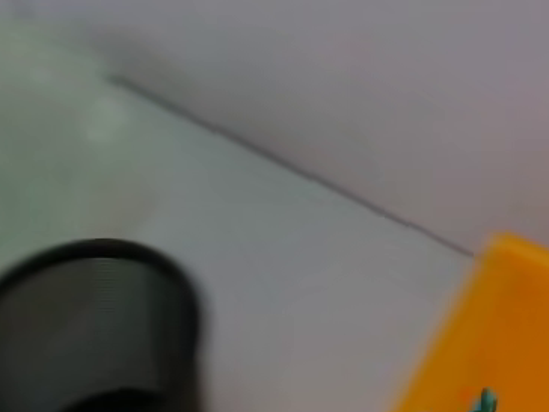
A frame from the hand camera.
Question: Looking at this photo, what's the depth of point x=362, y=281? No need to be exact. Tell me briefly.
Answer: Its depth is about 45 centimeters.

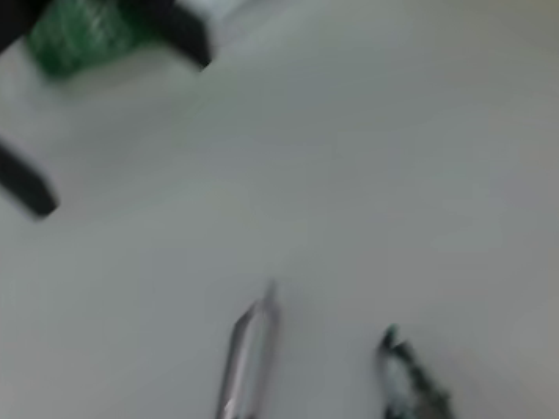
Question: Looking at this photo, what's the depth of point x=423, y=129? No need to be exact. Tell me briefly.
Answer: Its depth is about 38 centimeters.

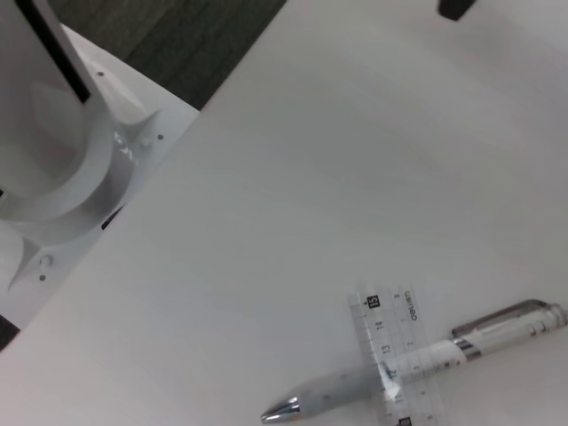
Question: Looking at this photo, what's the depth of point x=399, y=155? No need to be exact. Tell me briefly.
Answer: Its depth is about 26 centimeters.

